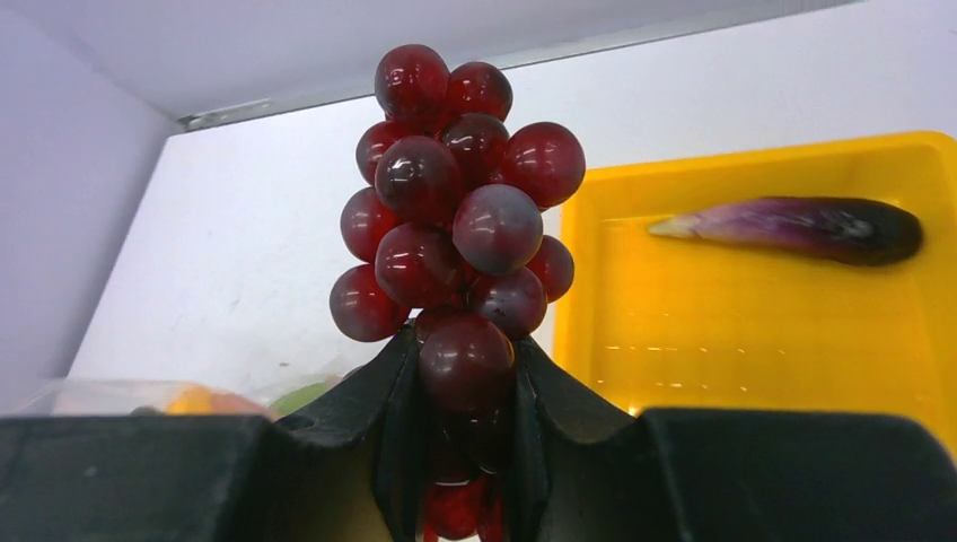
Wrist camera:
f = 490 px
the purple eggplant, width About 38 mm.
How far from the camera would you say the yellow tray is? About 372 mm.
